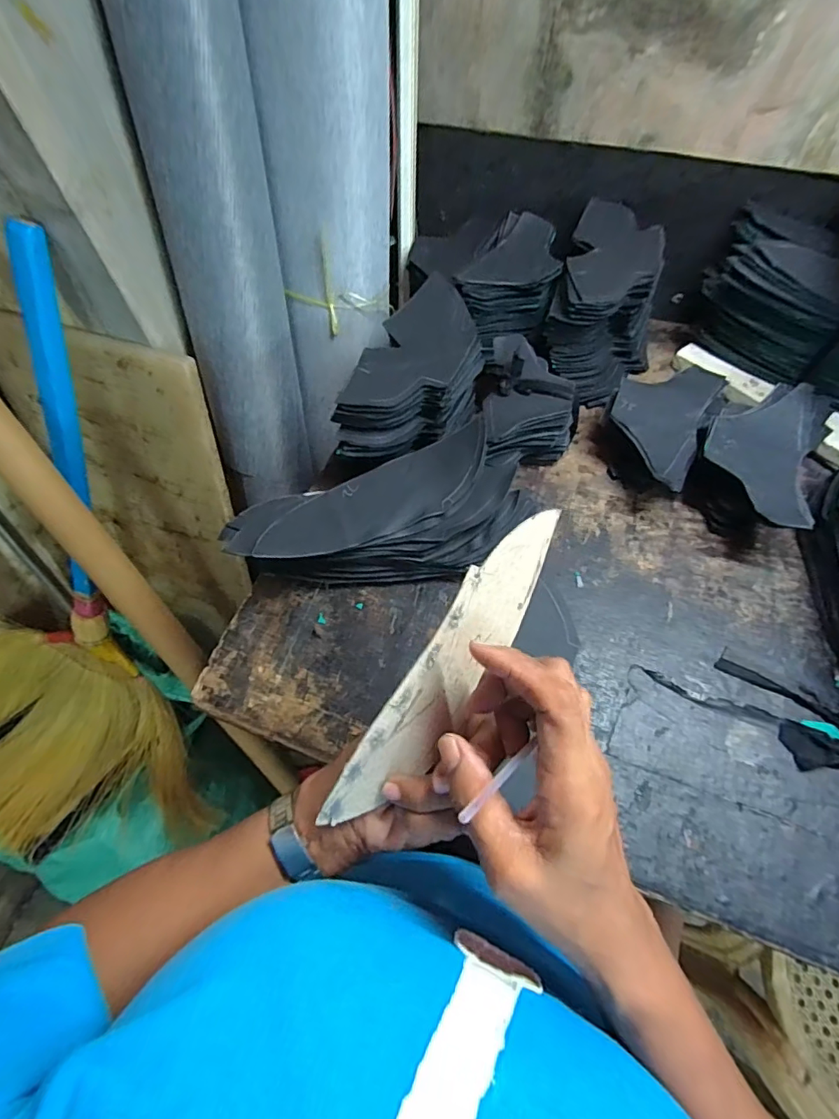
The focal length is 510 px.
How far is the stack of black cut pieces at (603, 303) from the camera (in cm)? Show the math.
Opposite edges: (618, 202), (585, 406)
True size ≈ 23.3 cm
Size in pixels = √((618 - 585)² + (406 - 202)²) = 207 px
Distance = focal length × true size / size in pixels = 510 × 23.3 / 207 = 57.4 cm
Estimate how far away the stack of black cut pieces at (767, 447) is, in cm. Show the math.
Opposite edges: (784, 386), (784, 528)
True size ≈ 13.3 cm
Size in pixels = 528 - 386 = 142 px
Distance = focal length × true size / size in pixels = 510 × 13.3 / 142 = 47.8 cm
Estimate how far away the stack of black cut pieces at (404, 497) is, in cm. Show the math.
Opposite edges: (253, 568), (518, 462)
True size ≈ 25.4 cm
Size in pixels = √((518 - 253)² + (568 - 462)²) = 285 px
Distance = focal length × true size / size in pixels = 510 × 25.4 / 285 = 45.5 cm
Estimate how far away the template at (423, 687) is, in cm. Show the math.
Opposite edges: (553, 509), (356, 817)
True size ≈ 19.7 cm
Size in pixels = √((553 - 356)² + (817 - 509)²) = 366 px
Distance = focal length × true size / size in pixels = 510 × 19.7 / 366 = 27.5 cm
